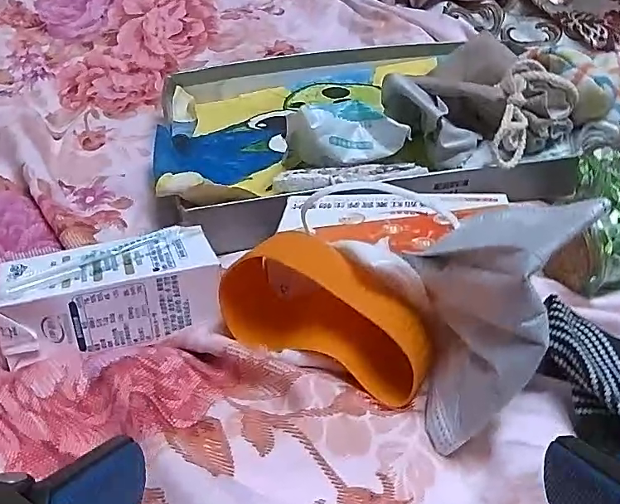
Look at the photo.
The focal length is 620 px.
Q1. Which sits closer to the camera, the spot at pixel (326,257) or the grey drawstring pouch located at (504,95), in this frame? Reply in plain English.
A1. The spot at pixel (326,257) is the nearer one.

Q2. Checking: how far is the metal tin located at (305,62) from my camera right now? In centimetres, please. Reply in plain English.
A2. About 58.3 centimetres from the camera.

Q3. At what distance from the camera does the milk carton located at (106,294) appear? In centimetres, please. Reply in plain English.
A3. Around 27.5 centimetres.

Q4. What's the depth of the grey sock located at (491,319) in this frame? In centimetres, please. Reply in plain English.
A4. Depth: 21.5 centimetres.

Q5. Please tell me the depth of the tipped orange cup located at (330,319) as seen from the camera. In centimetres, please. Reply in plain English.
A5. The tipped orange cup located at (330,319) sits about 25.6 centimetres away.

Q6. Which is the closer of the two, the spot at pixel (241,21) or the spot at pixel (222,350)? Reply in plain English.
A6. The spot at pixel (222,350) sits closer.

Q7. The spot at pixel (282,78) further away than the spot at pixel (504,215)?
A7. yes

